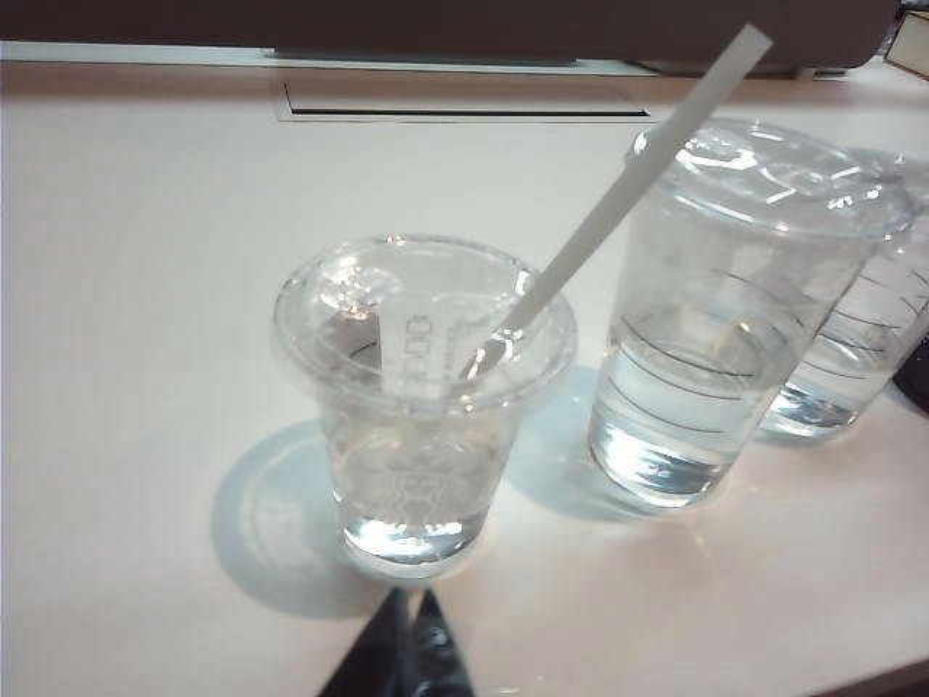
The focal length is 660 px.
need the TCP aimed at the straw at (624, 204), camera frame up or down? Use a full sentence. Pointing the TCP at the straw at (624, 204) means moving it in the image up.
By how much should the gripper move forward to bring its tips level with the tall cup at (726, 334)? Use a full sentence. Ignoring sideways offset, the tall cup at (726, 334) is ahead of the fingertips along the tool axis by 13.8 cm.
From the fingertips, how far forward (along the gripper axis) is the straw at (624, 204)? Use a full sentence. The forward offset of the straw at (624, 204) from the gripper's fingertips along the gripper's pointing direction is 11.0 cm.
What's the sideways correction so the jaws line up with the tall cup at (726, 334)? Use a full sentence. The lateral move that lines the hand up with the tall cup at (726, 334) is 9.4 cm to the right.
